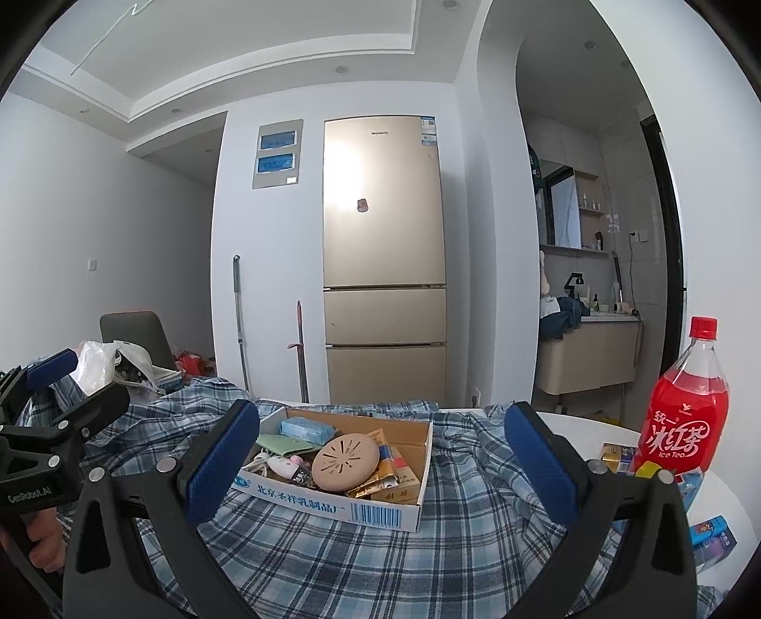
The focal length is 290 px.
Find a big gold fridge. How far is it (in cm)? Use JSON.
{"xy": [384, 284], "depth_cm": 122.4}
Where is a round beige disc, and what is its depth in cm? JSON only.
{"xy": [347, 461], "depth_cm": 28.6}
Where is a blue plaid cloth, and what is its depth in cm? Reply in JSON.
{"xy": [484, 538], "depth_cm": 20.7}
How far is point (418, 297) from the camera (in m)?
1.224
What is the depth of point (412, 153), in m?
1.156
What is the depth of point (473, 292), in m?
1.639
